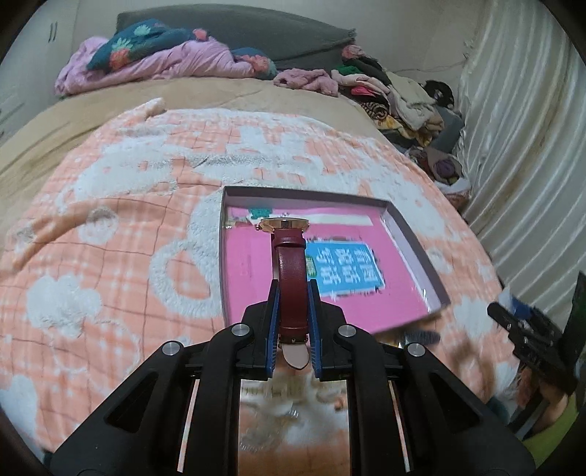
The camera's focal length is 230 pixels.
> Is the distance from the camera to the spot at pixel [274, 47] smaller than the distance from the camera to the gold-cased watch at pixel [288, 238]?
No.
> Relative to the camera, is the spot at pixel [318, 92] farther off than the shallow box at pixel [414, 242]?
Yes.
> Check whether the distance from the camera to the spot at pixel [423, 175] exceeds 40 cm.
Yes.
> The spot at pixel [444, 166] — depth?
About 127.6 cm from the camera.
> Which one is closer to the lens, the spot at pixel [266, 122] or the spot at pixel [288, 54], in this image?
The spot at pixel [266, 122].
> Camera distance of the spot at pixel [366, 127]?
Roughly 89.9 cm from the viewpoint.
